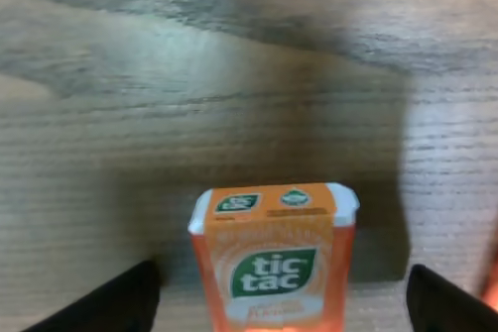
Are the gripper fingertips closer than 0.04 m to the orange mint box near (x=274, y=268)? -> yes
